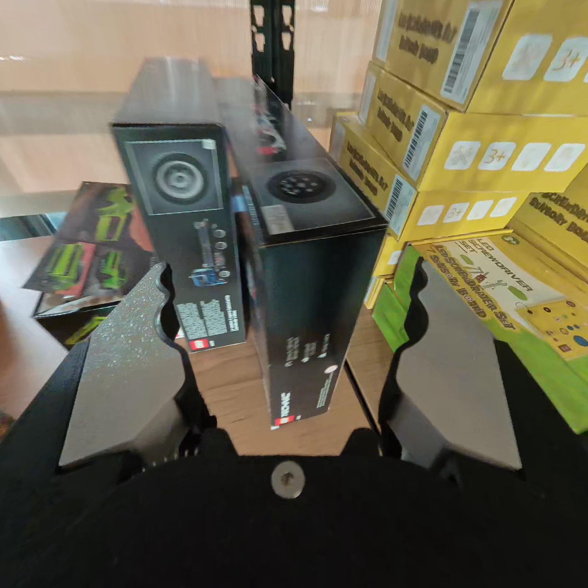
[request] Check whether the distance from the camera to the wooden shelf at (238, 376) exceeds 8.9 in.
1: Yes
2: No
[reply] 1: Yes
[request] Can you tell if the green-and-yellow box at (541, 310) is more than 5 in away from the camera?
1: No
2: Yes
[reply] 2: Yes
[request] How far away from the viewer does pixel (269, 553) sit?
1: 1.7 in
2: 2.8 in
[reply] 1: 1.7 in
